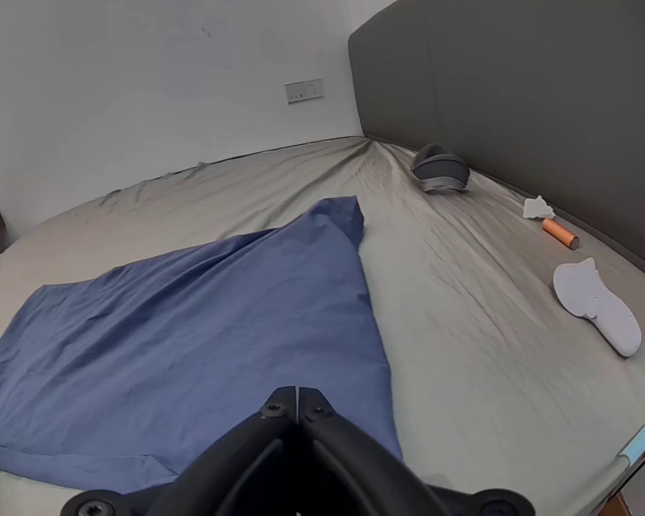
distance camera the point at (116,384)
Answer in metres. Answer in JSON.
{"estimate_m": 0.231}

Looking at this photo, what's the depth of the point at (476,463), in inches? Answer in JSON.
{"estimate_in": 5.9}

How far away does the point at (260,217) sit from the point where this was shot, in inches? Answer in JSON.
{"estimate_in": 22.2}

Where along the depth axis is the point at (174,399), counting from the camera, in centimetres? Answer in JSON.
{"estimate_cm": 21.7}

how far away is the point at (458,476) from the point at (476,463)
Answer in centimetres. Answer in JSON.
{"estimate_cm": 1.6}

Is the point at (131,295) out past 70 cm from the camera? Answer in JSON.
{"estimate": false}

